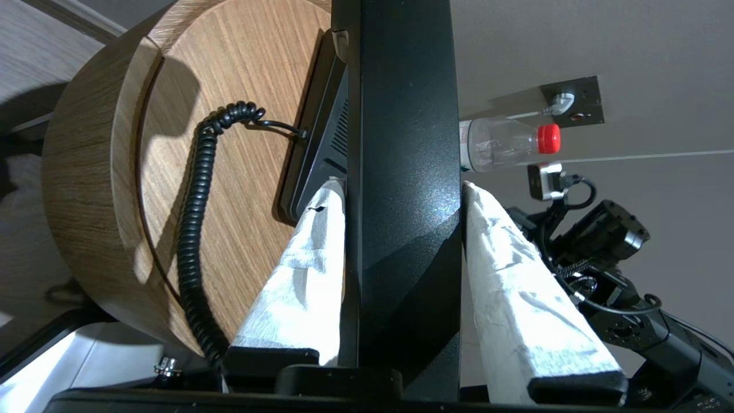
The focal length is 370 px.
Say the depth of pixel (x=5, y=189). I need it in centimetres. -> 62.3 centimetres
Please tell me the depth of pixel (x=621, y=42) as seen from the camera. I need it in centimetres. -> 59.6 centimetres
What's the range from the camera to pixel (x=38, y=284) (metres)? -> 0.659 metres
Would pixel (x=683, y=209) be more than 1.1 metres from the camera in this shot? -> No
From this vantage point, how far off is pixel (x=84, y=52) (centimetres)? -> 71.8 centimetres
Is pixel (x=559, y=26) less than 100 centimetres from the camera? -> Yes
